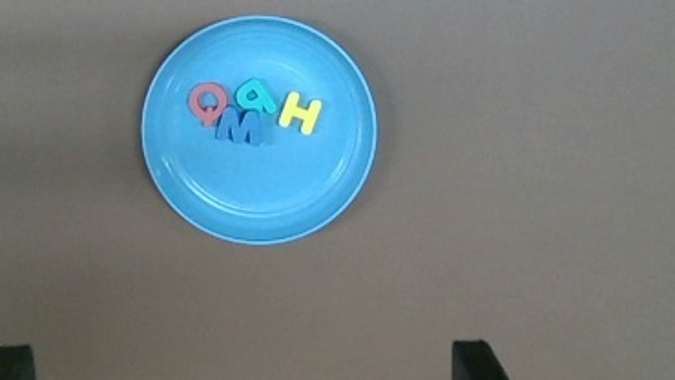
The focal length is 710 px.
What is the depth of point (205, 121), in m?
0.604
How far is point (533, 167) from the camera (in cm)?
62.8
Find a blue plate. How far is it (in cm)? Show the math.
Pixel: (274, 190)
Endpoints: (143, 130), (376, 130)
Size in the image = 376 − 143 = 233 px
Actual size ≈ 19.7 cm
Depth = focal length × actual size ÷ size in the image = 710 × 19.7 ÷ 233 = 60.0 cm
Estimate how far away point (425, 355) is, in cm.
65.9
